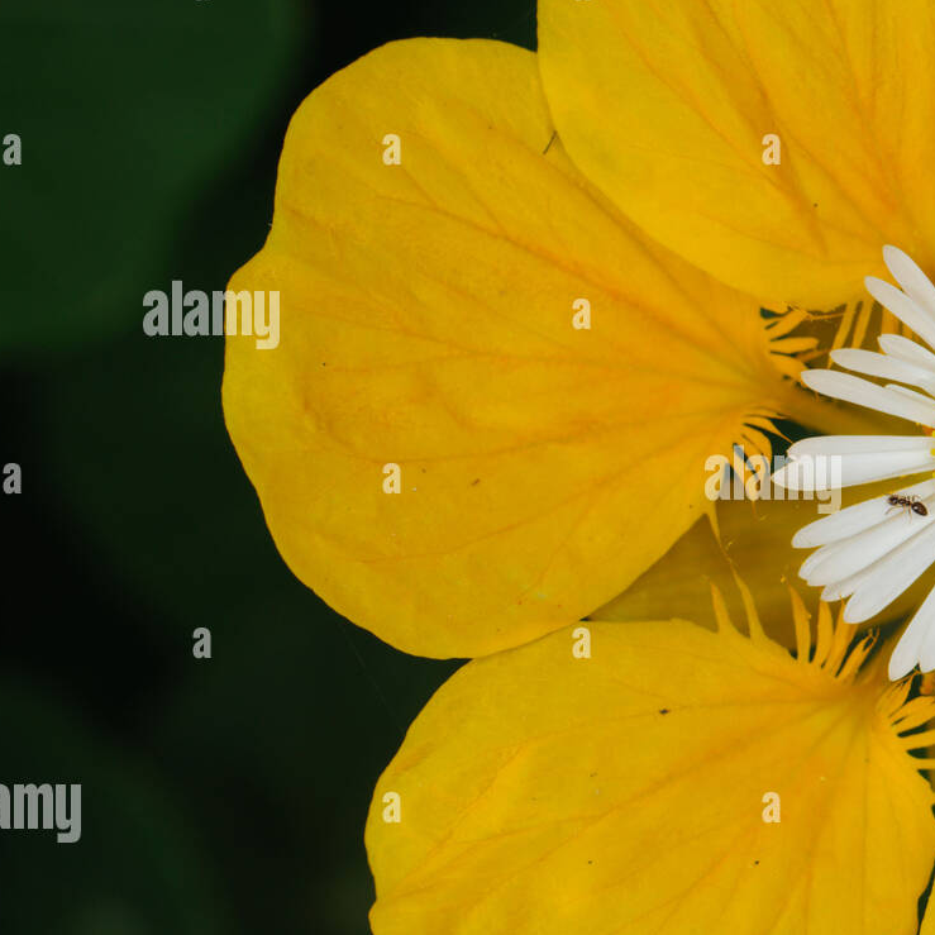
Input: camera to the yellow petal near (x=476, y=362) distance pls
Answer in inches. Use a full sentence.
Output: The yellow petal near (x=476, y=362) has a depth from the camera of 3.7 inches.
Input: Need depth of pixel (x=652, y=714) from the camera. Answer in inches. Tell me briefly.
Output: Pixel (x=652, y=714) sits 3.7 inches from the camera.
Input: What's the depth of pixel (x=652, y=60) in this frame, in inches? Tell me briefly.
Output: Pixel (x=652, y=60) appears at a camera distance of 3.6 inches.
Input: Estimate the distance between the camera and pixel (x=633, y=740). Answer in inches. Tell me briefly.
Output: The picture puts pixel (x=633, y=740) at a depth of 3.7 inches.
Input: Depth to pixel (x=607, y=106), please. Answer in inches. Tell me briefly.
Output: In camera coordinates, pixel (x=607, y=106) has a depth of 3.6 inches.
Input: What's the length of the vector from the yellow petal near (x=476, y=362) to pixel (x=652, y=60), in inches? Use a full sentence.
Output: The vector from the yellow petal near (x=476, y=362) to pixel (x=652, y=60) has a length of 0.6 inches.
